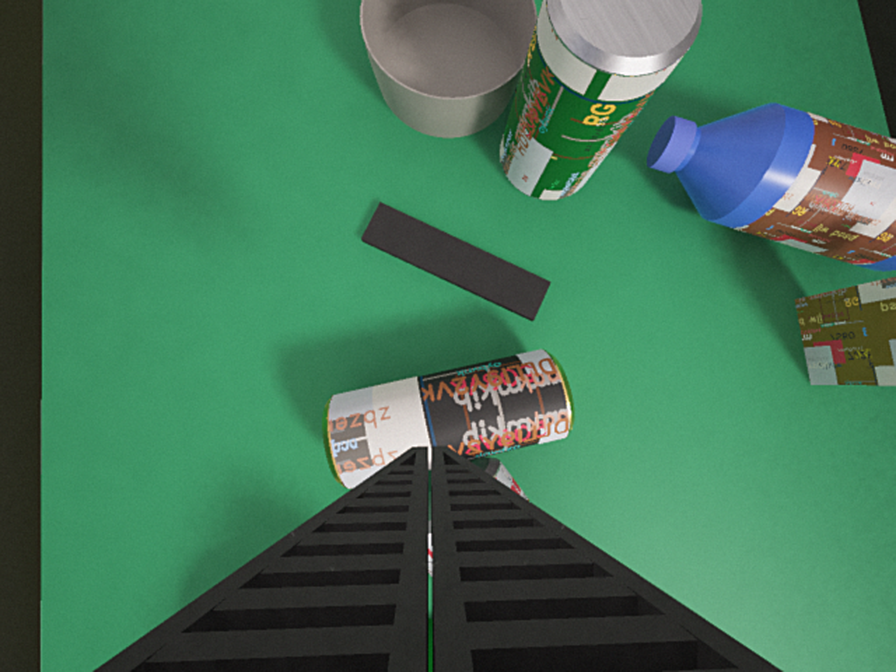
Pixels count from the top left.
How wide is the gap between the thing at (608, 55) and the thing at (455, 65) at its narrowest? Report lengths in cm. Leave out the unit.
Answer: 0.7
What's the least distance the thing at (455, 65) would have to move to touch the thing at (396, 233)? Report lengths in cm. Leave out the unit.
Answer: 5.9
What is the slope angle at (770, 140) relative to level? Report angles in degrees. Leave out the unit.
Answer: 35
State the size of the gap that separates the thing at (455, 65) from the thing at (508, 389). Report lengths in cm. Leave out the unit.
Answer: 15.4
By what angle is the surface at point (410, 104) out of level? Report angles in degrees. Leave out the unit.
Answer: 85
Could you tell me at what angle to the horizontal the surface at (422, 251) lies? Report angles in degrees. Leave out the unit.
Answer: 0
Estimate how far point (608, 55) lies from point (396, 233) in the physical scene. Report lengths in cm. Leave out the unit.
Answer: 15.2
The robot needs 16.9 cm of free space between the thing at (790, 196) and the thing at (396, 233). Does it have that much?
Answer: no
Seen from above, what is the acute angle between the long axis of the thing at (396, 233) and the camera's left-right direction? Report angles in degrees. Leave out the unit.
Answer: 25
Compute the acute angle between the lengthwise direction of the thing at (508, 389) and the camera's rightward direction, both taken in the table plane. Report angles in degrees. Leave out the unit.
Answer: 12
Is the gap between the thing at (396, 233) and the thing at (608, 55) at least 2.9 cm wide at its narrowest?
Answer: yes
